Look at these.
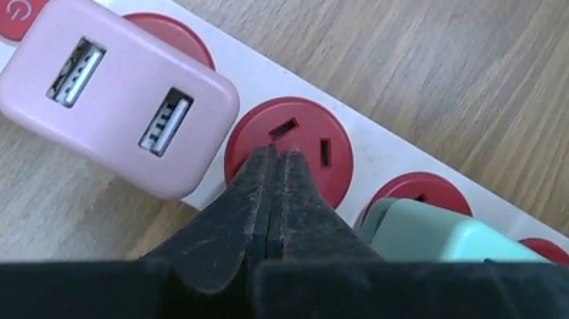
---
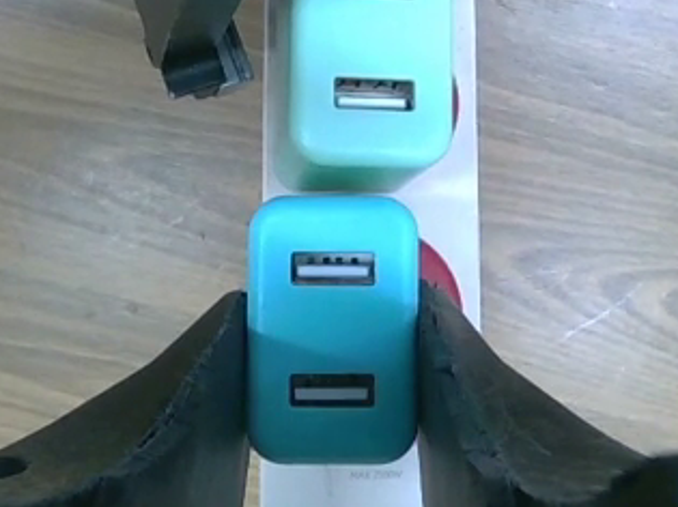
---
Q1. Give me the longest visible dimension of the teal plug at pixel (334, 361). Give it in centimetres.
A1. 3.9 centimeters

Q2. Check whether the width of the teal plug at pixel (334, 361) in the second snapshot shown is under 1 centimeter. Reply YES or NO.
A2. NO

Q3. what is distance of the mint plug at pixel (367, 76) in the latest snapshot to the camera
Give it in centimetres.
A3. 11.5 centimeters

